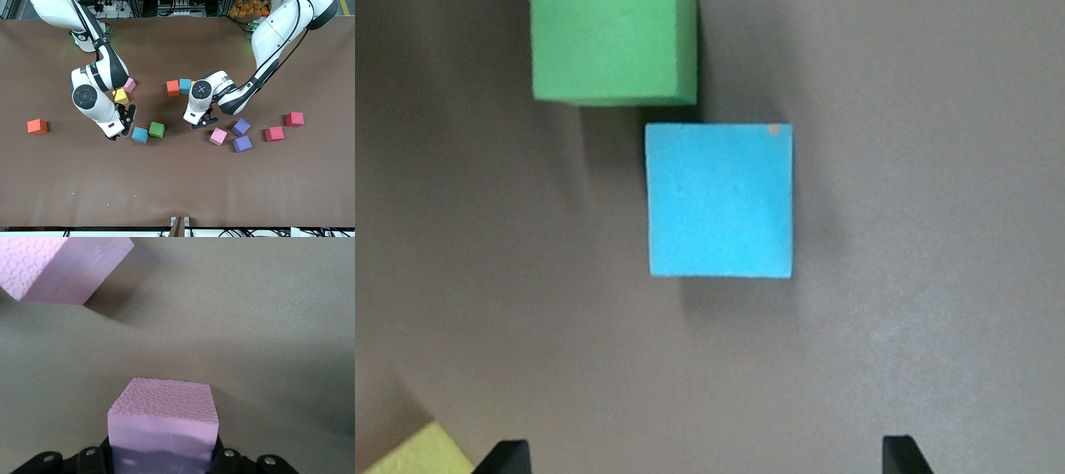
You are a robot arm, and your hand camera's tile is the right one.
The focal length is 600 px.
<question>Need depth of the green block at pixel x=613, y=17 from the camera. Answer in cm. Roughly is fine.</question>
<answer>24 cm</answer>
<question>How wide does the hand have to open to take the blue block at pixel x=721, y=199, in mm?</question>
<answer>59 mm</answer>
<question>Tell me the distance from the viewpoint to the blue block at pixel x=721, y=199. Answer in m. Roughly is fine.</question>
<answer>0.24 m</answer>
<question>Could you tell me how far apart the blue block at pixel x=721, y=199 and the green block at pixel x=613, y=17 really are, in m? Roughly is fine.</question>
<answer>0.08 m</answer>
